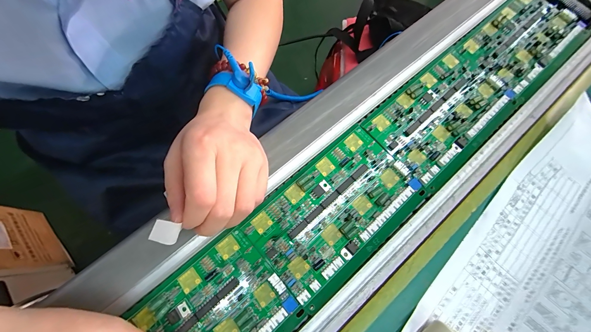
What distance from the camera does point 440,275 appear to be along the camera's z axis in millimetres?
209

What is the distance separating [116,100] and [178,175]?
0.362ft

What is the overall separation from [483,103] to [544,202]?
0.111m

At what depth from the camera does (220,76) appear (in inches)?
9.53

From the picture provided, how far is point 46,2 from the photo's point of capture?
15.5 cm

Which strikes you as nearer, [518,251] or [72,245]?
[518,251]

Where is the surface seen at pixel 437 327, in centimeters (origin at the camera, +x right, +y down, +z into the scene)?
(10.4, 11.9, 18.5)

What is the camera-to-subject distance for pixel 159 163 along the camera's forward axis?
0.384 meters

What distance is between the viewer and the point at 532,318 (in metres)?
0.206

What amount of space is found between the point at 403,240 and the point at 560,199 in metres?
0.152

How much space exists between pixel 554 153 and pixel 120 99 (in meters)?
0.405

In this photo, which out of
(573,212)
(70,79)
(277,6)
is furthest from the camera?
(277,6)

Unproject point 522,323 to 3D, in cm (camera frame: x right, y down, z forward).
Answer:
(18.4, 12.8, 20.4)

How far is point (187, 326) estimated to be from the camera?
0.199 metres

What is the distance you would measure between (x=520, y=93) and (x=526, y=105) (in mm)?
17

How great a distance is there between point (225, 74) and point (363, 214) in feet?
0.613

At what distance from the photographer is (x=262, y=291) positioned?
212 millimetres

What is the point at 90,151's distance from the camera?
34.5 cm

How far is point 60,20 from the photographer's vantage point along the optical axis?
164mm

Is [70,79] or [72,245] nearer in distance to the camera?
[70,79]

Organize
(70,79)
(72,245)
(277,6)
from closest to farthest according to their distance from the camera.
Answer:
(70,79) → (277,6) → (72,245)

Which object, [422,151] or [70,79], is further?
[422,151]

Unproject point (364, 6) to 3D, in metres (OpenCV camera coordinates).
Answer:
(0.147, -0.339, 0.533)
